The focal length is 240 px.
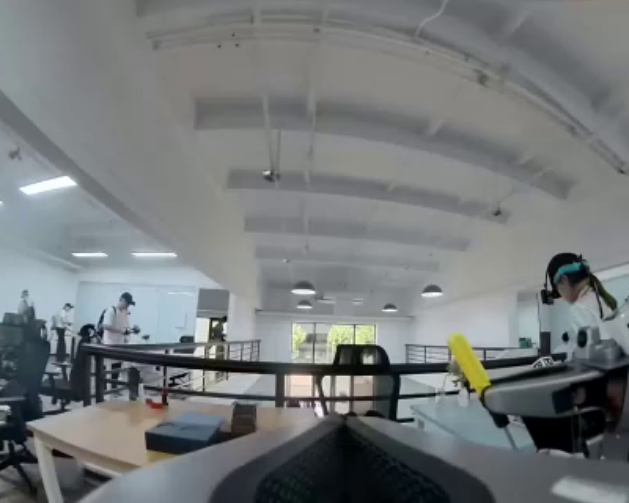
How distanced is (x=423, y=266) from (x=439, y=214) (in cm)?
202.6

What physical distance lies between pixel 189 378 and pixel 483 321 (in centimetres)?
640.7

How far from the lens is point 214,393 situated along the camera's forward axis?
4.481 ft

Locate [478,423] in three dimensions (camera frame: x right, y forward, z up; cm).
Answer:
(84.2, 83.5, -85.1)

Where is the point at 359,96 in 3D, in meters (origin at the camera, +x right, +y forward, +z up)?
(0.484, 2.589, 1.826)

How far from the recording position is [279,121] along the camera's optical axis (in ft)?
9.300

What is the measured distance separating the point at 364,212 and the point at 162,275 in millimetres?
4958

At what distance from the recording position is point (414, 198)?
424.9cm

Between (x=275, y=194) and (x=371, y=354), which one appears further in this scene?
(x=275, y=194)

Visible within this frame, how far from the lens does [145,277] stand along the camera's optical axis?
17.343 feet

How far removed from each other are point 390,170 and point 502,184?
201.4 cm

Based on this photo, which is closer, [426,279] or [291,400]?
[291,400]

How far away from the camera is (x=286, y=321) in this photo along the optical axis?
6.162m

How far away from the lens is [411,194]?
4256mm

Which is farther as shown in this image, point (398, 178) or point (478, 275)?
point (478, 275)

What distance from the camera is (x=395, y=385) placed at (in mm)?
1258

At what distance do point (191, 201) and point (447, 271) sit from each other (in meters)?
6.148

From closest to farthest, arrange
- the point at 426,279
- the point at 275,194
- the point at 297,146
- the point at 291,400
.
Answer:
1. the point at 291,400
2. the point at 297,146
3. the point at 275,194
4. the point at 426,279

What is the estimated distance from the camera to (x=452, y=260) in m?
5.899

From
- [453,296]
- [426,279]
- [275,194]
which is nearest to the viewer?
[275,194]

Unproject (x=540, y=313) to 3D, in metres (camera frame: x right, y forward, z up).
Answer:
(5.332, 4.071, -1.229)

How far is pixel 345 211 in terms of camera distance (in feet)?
16.441

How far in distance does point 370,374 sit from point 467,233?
5.263m
